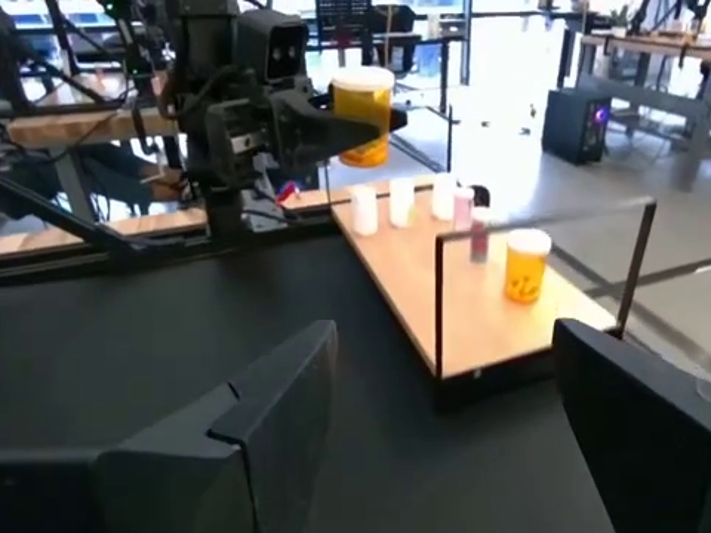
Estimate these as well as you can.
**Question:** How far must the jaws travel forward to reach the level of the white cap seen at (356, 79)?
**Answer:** The white cap seen at (356, 79): 320 mm.

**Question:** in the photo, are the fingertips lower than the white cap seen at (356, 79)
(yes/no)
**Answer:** Yes.

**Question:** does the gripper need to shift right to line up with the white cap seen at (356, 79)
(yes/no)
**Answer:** no

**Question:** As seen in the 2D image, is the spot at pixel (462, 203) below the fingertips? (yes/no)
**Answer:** No.

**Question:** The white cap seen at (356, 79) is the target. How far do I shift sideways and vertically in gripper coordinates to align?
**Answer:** The gripper should go 56 mm left and 58 mm up.

